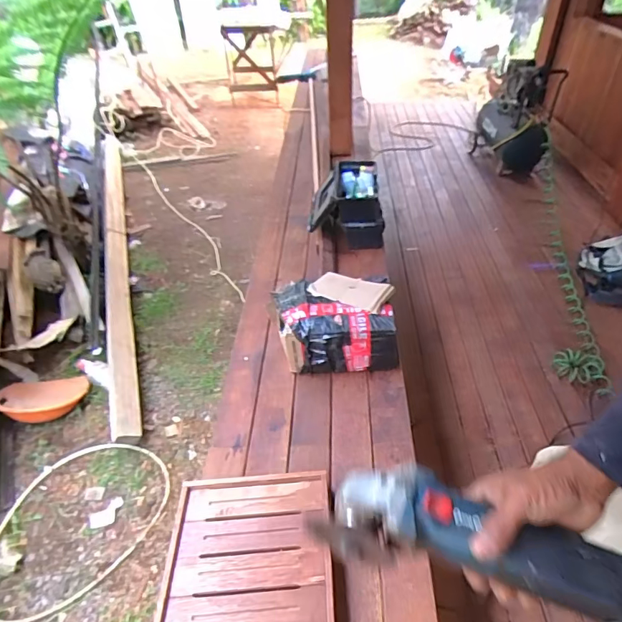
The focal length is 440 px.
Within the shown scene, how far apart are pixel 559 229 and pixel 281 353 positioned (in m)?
1.551

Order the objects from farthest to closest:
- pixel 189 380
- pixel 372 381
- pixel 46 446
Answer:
pixel 189 380 > pixel 46 446 > pixel 372 381

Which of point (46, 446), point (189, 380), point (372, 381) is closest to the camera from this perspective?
point (372, 381)

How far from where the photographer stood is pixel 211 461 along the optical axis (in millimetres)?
908

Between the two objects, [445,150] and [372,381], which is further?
[445,150]

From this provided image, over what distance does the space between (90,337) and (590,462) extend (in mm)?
2343

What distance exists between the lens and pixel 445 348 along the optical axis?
5.219 feet

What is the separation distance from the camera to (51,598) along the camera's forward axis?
1.540 metres

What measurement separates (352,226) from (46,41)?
1.246m

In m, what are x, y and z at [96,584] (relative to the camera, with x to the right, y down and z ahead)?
(-0.767, 0.993, 1.571)

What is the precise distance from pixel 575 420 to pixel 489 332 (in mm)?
458

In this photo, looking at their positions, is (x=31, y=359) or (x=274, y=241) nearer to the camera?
(x=274, y=241)

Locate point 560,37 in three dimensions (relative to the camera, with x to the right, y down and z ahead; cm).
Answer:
(128.9, -138.2, 229.3)

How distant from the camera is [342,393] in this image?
1.020 m

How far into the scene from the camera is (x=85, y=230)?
2.613 metres

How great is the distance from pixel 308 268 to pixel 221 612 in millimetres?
952

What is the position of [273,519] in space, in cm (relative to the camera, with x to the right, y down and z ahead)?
(-6.4, 37.2, 75.5)

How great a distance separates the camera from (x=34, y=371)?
2.154m

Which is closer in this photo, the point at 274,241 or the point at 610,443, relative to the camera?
the point at 610,443

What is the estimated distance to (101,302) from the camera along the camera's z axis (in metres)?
2.537

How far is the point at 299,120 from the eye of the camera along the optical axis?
2.173m

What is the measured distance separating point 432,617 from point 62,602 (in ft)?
4.858

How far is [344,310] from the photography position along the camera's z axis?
1.048 m
